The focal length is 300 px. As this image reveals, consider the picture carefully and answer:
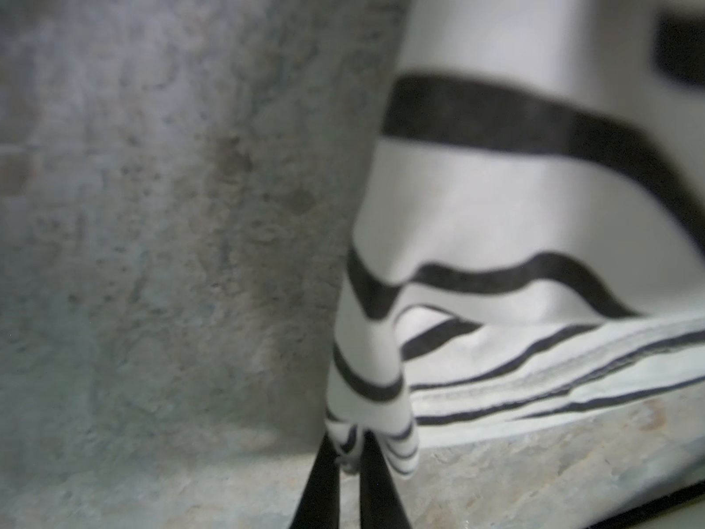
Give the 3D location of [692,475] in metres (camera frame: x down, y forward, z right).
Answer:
(0.112, 0.171, 0.192)

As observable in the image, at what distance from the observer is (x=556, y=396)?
0.336 ft

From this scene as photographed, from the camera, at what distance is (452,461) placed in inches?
4.62

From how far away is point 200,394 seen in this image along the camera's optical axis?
78mm

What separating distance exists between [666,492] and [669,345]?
0.15 metres

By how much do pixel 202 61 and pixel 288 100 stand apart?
14 millimetres

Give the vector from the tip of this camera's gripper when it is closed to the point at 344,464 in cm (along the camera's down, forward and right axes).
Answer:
(0.0, -1.0, 0.1)

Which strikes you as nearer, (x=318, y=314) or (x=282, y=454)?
(x=318, y=314)

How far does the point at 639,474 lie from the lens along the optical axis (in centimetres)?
15.7

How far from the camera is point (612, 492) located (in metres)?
0.16

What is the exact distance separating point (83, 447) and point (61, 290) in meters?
0.05

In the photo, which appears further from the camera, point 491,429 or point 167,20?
point 491,429

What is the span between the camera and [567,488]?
0.492 ft

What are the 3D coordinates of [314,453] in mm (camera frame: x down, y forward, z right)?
(60, 99, -13)

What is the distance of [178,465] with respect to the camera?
0.09 m

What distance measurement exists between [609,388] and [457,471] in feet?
0.21

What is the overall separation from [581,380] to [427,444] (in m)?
0.06

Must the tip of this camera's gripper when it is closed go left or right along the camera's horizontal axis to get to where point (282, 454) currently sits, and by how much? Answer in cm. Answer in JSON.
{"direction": "left", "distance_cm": 2.0}

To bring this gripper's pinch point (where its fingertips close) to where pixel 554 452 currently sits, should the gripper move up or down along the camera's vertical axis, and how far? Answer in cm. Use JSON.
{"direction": "down", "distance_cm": 2.3}

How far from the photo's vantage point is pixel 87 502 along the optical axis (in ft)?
0.30

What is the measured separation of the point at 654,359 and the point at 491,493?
8.6cm

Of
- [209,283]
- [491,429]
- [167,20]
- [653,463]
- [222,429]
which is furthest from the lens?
[653,463]

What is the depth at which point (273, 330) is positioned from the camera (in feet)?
0.24

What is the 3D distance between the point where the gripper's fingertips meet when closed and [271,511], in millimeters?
50

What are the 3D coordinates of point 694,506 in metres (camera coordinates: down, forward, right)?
(0.125, 0.166, 0.189)

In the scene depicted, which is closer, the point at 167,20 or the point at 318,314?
the point at 167,20

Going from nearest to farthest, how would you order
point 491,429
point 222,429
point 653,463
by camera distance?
1. point 222,429
2. point 491,429
3. point 653,463
